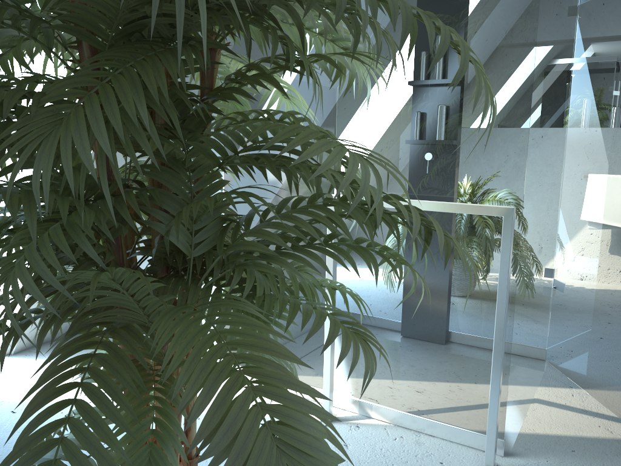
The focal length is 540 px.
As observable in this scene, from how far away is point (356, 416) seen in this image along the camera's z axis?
2.08m

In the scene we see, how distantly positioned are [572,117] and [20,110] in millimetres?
2390

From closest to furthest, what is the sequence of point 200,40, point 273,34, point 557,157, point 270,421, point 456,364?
1. point 270,421
2. point 273,34
3. point 200,40
4. point 456,364
5. point 557,157

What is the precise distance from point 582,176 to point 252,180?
4.76 ft

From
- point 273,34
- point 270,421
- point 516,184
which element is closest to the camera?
point 270,421

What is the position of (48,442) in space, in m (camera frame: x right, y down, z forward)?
(-0.31, 0.25, 0.65)

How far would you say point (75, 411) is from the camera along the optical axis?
100cm

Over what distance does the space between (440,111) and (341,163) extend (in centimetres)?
101

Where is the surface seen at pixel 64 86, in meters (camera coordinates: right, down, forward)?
(-0.28, -0.17, 0.61)

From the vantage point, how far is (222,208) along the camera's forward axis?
32.8 inches

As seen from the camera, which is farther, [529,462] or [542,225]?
[542,225]

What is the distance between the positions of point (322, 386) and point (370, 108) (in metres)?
1.11

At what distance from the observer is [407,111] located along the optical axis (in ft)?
6.08

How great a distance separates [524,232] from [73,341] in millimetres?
2352

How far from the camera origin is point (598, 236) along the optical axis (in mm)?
2257

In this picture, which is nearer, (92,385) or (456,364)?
(92,385)

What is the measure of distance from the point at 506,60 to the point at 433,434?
130 cm

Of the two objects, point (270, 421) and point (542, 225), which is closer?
point (270, 421)

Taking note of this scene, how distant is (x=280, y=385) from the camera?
56cm

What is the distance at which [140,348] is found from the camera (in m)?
0.88

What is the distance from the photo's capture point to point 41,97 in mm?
597

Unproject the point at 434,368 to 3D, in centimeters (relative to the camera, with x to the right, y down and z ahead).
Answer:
(44, 48, 192)

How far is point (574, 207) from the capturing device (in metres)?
2.44
